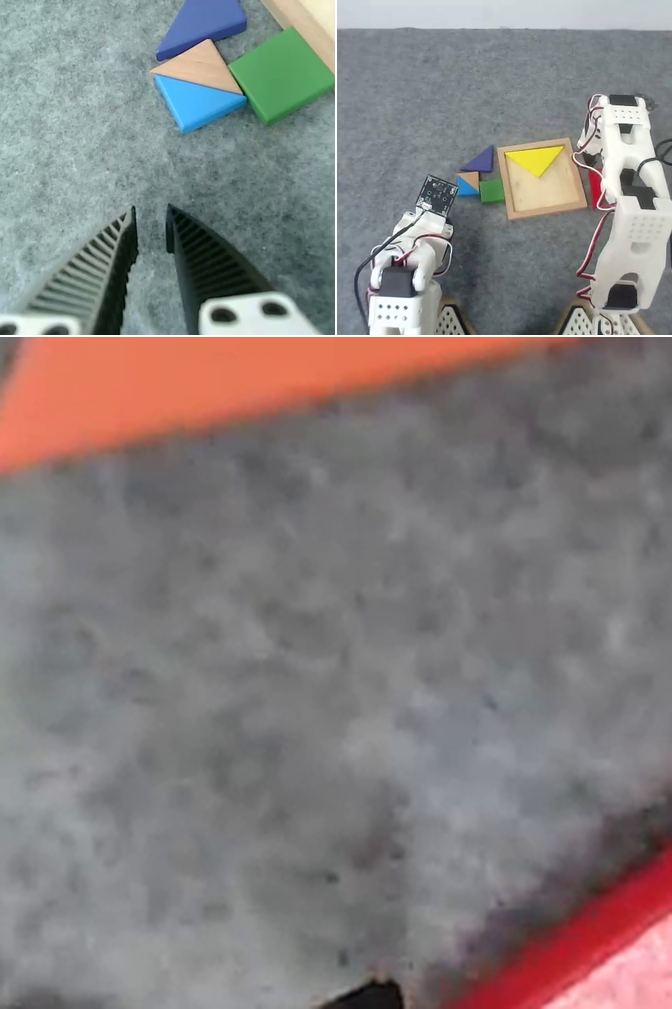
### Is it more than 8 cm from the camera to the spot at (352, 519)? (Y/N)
Y

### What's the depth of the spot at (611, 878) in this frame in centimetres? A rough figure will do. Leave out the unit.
12

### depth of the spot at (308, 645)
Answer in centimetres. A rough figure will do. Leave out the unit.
12

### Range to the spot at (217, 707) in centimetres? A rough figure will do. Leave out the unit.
12

